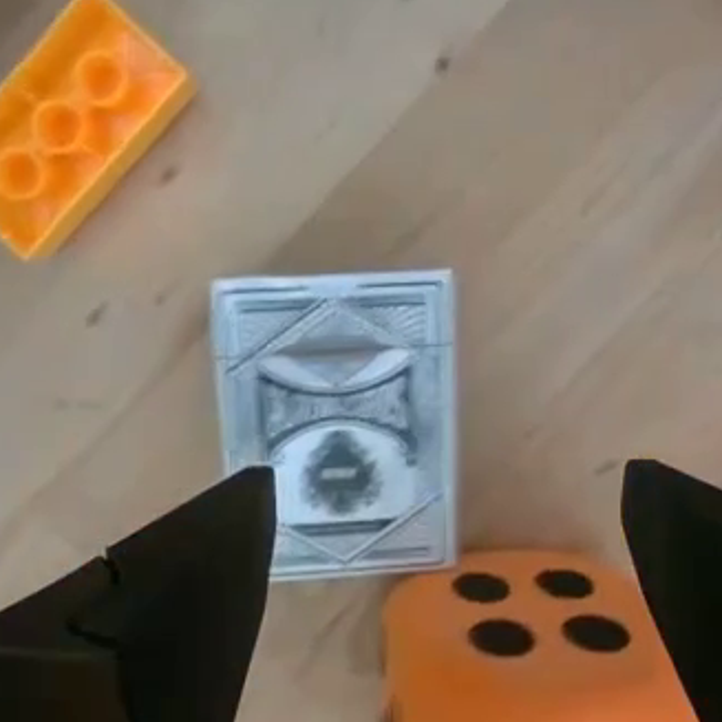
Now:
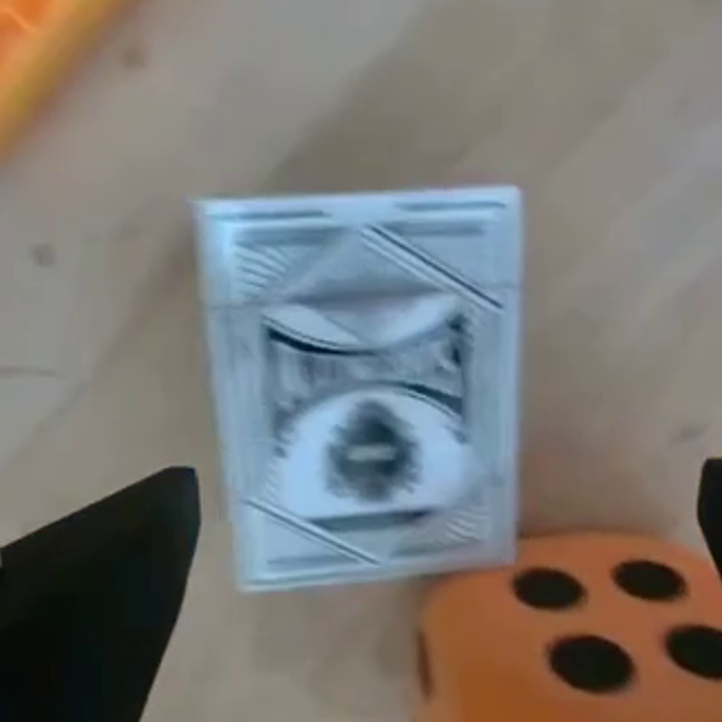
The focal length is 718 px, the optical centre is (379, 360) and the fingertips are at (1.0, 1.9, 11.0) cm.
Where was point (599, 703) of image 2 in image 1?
[506, 666]
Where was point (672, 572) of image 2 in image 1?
[582, 578]
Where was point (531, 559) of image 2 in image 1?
[470, 566]
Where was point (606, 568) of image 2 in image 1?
[529, 574]
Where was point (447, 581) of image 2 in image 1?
[404, 582]
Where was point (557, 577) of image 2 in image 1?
[489, 579]
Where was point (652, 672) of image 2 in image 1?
[551, 645]
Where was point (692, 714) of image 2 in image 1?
[577, 674]
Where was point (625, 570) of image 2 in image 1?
[545, 576]
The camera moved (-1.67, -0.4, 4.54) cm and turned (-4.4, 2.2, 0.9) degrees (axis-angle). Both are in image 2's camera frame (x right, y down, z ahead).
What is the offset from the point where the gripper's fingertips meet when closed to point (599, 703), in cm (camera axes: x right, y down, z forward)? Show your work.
Same point in image 1: (506, 666)
Lens distortion: small
With the camera's turn undone = (506, 666) rotated by (4.4, -2.2, -0.9) degrees = (479, 599)
Parallax in x = 479 - 599 = -120 px
Pixels from centre = 479 - 379 = 100 px
Depth = (focal length × move right - pixels from centre × move ahead) / parallax = (718 × (-1.67) - 100 × 4.54) / (-120) = (-1199.06 - 454) / (-120) = -1653.06 / (-120) = 13.8 cm
Right of the camera = (x - centre x) × depth / focal length = (599 - 379) × 13.8 / 718 = 4.2 cm
Down from the camera = (y - centre y) × depth / focal length = (703 - 360) × 13.8 / 718 = 6.6 cm
From the fingertips = (right, down, depth) - fingertips = (4.2, 6.6, 13.8) - (1.0, 1.9, 11.0) = (3.2, 4.7, 2.8) cm
Between the fingers? no
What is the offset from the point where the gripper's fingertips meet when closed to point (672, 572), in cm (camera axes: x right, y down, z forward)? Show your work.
Same point in image 1: (582, 578)
Lens distortion: small
With the camera's turn undone = (582, 578) rotated by (4.4, -2.2, -0.9) degrees = (552, 514)
Parallax in x = 552 - 672 = -120 px
Pixels from centre = 552 - 379 = 173 px
Depth = (focal length × move right - pixels from centre × move ahead) / parallax = (718 × (-1.67) - 173 × 4.54) / (-120) = (-1199.06 - 785.42) / (-120) = -1984.48 / (-120) = 16.5 cm
Right of the camera = (x - centre x) × depth / focal length = (672 - 379) × 16.5 / 718 = 6.7 cm
Down from the camera = (y - centre y) × depth / focal length = (572 - 360) × 16.5 / 718 = 4.9 cm
From the fingertips = (right, down, depth) - fingertips = (6.7, 4.9, 16.5) - (1.0, 1.9, 11.0) = (5.7, 3.0, 5.5) cm
Between the fingers? no
